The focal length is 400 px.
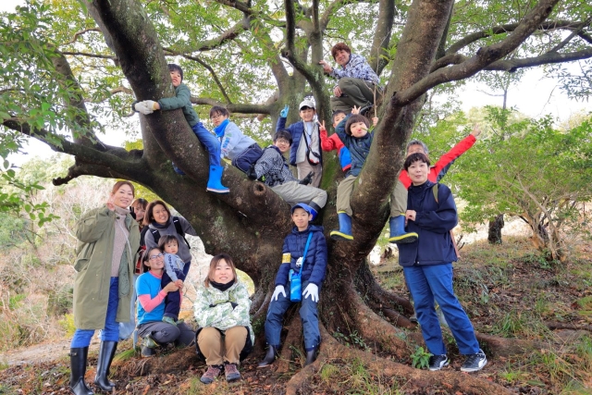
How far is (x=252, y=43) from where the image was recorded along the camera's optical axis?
21.0ft

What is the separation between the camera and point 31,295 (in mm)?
16219

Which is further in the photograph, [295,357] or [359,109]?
[359,109]

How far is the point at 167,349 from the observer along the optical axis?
458 cm

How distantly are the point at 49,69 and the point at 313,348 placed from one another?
11.5 ft

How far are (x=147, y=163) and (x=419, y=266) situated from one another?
145 inches

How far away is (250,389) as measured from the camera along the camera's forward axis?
3.63m

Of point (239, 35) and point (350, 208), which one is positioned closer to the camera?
point (350, 208)

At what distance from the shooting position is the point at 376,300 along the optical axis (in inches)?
219

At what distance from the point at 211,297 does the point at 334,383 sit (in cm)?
155

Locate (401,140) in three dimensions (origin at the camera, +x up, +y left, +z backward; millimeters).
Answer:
(494, -913, -3408)

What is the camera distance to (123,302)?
4.03m

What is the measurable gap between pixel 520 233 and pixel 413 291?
10352mm

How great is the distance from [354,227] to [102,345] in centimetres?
285

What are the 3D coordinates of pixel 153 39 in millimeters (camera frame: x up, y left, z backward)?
(1464, 1323, -3660)

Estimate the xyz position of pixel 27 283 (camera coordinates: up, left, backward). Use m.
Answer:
(-3.84, 11.99, -17.64)

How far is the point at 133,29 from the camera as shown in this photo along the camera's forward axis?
345cm

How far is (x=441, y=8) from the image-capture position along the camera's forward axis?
3.15 meters

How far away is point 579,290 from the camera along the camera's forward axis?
6023mm

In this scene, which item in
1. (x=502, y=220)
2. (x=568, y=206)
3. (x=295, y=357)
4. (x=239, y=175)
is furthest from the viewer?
(x=502, y=220)

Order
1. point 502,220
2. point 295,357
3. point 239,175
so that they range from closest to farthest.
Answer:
point 295,357 < point 239,175 < point 502,220

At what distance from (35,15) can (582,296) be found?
7359 mm

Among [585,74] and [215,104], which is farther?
[215,104]
